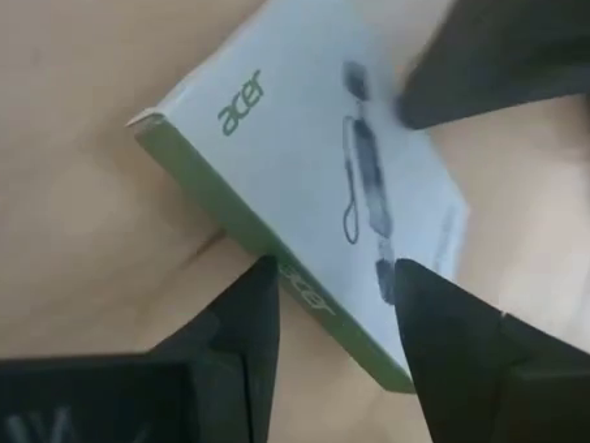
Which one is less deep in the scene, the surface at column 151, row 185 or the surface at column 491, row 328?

the surface at column 491, row 328

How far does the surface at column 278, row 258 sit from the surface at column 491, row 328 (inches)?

2 in

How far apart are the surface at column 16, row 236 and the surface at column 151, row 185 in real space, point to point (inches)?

1 in

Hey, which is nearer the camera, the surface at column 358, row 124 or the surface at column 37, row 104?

the surface at column 37, row 104

